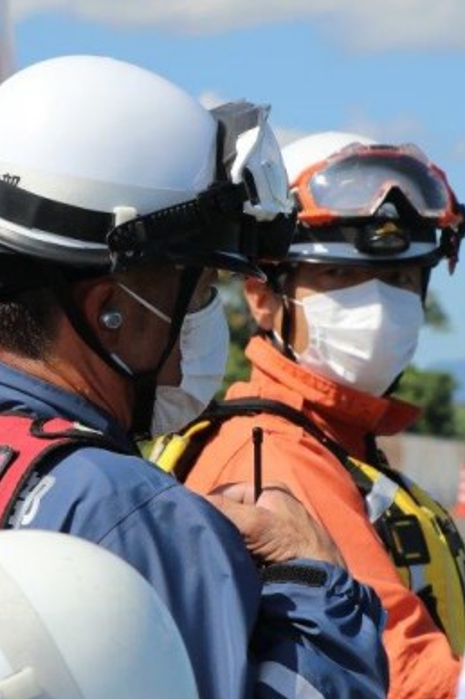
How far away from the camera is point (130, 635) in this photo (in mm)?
3865

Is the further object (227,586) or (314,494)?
(314,494)

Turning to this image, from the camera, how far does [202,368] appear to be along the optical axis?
5.69 m

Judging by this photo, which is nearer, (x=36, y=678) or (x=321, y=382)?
(x=36, y=678)

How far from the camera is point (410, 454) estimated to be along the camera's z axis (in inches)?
2344

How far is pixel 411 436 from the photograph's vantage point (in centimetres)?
6615

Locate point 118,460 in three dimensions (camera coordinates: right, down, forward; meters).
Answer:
(-0.15, 0.14, 4.79)

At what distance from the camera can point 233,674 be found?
4484 millimetres

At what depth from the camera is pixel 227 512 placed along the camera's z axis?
16.5 feet

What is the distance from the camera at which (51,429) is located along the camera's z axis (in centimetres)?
496

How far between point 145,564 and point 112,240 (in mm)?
689

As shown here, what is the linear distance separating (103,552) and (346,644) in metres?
0.74

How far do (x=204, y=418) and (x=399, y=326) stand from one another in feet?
2.74

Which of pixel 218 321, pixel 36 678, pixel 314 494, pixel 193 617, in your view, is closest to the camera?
pixel 36 678

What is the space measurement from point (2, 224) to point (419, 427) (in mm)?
71646

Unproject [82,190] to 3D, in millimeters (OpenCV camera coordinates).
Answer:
(-210, -223, 5170)

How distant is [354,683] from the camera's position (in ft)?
15.2

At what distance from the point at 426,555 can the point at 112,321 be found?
2.10 metres

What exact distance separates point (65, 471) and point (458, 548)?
9.31 ft

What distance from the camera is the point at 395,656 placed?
629 centimetres

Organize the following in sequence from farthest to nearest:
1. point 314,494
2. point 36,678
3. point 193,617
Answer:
1. point 314,494
2. point 193,617
3. point 36,678

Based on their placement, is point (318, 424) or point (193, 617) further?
point (318, 424)

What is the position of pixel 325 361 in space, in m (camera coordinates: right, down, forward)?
(0.19, 0.02, 7.63)
